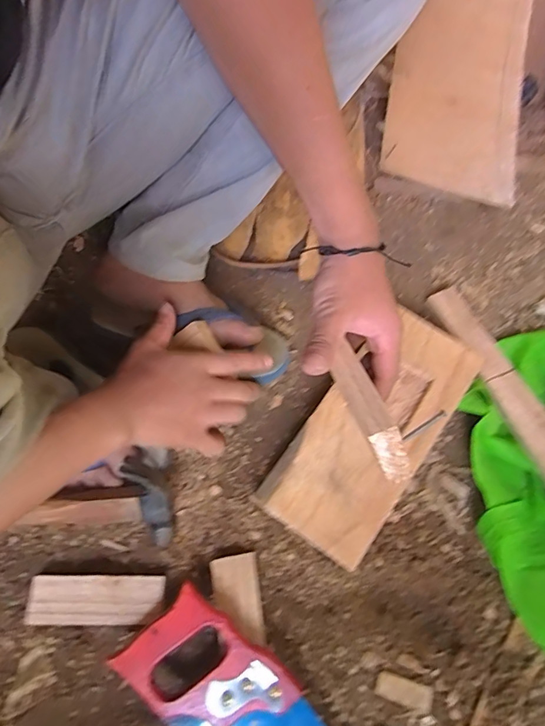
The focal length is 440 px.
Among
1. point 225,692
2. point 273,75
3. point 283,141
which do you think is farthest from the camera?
point 225,692

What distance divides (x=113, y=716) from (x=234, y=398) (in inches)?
12.03

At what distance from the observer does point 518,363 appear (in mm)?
533

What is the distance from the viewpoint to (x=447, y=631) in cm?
43.5

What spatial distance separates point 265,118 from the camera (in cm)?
29.1

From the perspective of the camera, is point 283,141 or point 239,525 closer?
point 283,141

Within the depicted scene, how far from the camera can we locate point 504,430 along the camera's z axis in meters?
0.491

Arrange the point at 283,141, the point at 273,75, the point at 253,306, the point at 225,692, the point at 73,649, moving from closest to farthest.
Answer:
1. the point at 273,75
2. the point at 283,141
3. the point at 225,692
4. the point at 73,649
5. the point at 253,306

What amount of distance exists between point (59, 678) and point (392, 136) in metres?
0.734

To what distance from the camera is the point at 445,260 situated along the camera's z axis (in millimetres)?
596

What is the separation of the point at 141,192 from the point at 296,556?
0.401 meters

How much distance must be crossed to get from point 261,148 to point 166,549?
1.306 ft

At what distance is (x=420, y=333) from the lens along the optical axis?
49.1 cm

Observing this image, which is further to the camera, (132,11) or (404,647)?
(404,647)

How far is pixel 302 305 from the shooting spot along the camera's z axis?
576 mm

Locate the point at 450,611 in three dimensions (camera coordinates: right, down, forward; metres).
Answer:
(0.175, 0.245, 0.437)

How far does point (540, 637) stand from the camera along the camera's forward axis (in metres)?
0.420

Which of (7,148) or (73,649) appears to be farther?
(73,649)

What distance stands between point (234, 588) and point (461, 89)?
0.609 metres

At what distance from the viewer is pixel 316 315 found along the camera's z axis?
0.324m

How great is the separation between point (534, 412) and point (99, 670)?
1.664ft

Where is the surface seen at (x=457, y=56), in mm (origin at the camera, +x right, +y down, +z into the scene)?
(212, -350, 507)

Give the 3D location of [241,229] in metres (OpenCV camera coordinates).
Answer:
(-0.040, -0.172, 0.571)
